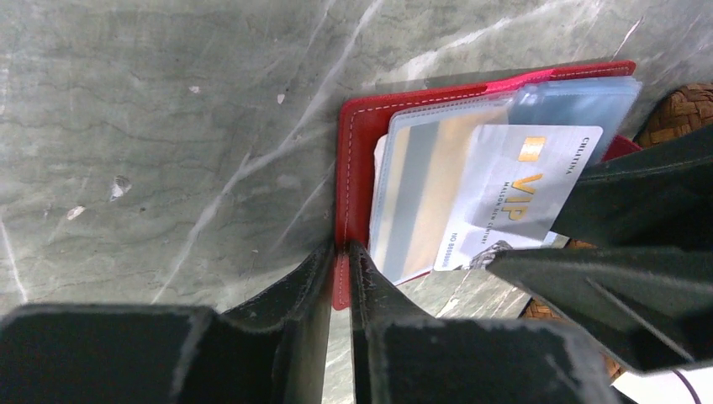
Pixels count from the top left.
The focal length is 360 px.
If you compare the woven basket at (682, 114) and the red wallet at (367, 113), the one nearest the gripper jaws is the red wallet.
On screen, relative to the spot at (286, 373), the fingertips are higher.
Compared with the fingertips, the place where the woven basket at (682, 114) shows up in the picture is higher.
